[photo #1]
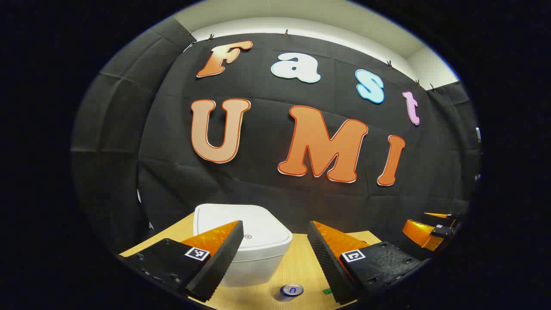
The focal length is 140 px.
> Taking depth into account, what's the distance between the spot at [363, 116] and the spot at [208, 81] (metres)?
0.793 m or so.
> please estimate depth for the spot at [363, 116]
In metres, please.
I'd estimate 0.522 m.
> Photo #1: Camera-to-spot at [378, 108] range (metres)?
0.510 m.
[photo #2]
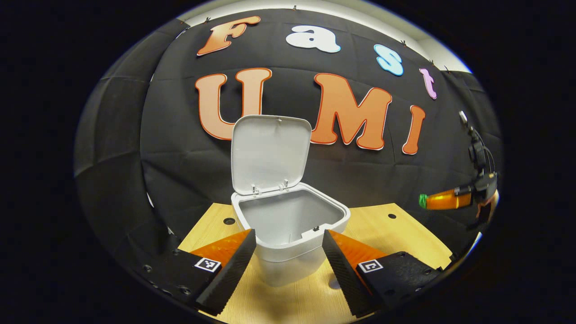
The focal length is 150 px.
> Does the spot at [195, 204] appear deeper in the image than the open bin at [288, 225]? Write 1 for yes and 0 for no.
1
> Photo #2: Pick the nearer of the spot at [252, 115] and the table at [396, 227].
The spot at [252, 115].
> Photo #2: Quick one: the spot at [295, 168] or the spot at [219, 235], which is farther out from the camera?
The spot at [219, 235] is further away.
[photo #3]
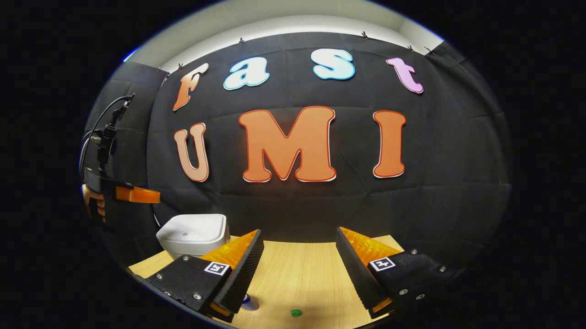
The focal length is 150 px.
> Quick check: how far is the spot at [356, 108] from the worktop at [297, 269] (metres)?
Looks like 0.716 m.
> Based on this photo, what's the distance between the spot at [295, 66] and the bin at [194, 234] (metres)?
Close to 0.745 m.
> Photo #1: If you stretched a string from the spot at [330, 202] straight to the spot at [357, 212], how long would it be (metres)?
About 0.197 m apart.
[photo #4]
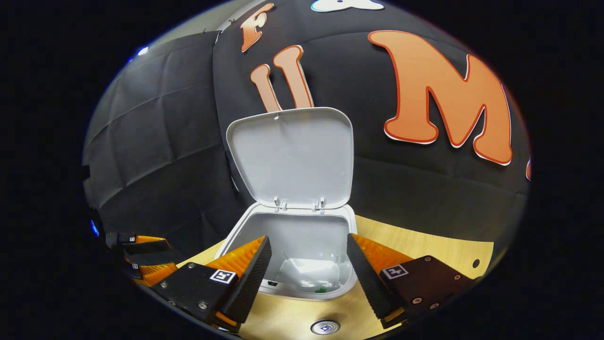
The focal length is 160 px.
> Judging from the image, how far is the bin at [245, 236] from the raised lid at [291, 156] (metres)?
My estimate is 0.183 m.
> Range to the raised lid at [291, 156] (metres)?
The depth is 0.224 m.
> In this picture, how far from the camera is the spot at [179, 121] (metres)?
It's about 0.529 m away.
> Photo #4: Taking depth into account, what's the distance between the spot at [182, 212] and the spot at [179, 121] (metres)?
roughly 0.585 m
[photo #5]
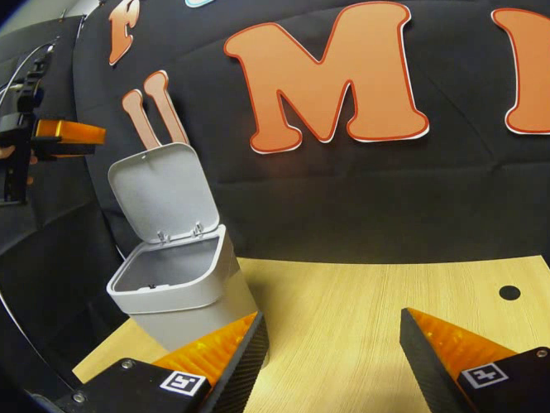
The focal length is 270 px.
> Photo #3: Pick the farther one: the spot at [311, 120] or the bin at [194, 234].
The spot at [311, 120] lies farther out.
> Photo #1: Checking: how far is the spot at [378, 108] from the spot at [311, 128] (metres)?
Around 0.399 m.
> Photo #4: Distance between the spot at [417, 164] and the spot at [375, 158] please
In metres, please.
About 0.108 m apart.
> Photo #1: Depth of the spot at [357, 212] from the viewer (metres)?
0.591 m from the camera.
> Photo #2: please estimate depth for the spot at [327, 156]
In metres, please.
0.582 m, roughly.
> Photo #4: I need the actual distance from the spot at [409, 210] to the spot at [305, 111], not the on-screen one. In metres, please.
Close to 0.418 m.
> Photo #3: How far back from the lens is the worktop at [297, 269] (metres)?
About 0.441 m.
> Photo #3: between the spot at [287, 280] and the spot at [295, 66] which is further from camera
The spot at [295, 66] is the more distant one.
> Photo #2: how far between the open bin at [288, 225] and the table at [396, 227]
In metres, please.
It comes to 0.546 m.
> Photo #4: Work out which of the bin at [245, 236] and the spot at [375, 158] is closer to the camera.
It looks like the bin at [245, 236] is nearer.
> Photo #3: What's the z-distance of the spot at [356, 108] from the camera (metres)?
I'd say 0.475 m.
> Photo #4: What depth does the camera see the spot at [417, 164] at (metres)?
It's roughly 0.276 m from the lens.
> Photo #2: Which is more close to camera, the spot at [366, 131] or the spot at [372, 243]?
Looks like the spot at [372, 243].
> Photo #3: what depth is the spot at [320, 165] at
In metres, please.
Roughly 0.520 m from the viewpoint.
